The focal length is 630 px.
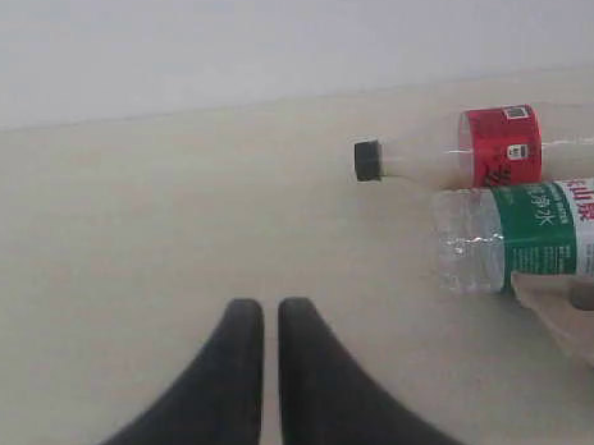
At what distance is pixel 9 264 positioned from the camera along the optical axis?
1.578 ft

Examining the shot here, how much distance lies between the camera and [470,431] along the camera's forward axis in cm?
31.7

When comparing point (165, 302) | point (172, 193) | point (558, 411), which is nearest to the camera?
point (558, 411)

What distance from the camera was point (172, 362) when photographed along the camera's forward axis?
374 mm

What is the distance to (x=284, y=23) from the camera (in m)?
0.636

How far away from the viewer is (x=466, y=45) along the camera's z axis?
0.648 metres

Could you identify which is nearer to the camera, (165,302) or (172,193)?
(165,302)

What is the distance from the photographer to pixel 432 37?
644mm

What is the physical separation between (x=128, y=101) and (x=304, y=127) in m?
0.207

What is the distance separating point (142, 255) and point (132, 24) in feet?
0.942

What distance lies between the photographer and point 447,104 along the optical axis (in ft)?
2.066

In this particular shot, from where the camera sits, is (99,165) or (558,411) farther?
(99,165)

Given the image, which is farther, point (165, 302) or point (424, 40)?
point (424, 40)

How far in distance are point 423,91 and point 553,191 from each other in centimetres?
32.0

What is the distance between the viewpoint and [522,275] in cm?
35.9

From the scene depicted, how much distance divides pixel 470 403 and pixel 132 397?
182 mm

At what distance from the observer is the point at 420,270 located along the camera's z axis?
422mm

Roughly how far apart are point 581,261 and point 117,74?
50.5 cm

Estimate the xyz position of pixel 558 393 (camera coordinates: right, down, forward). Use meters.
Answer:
(0.132, 0.086, 0.331)

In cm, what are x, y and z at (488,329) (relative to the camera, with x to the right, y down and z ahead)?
(11.0, 6.1, 37.3)

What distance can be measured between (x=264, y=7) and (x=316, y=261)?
308mm

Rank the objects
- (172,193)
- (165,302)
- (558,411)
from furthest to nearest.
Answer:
1. (172,193)
2. (165,302)
3. (558,411)

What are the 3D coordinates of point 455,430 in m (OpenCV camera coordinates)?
(0.077, 0.102, 0.319)
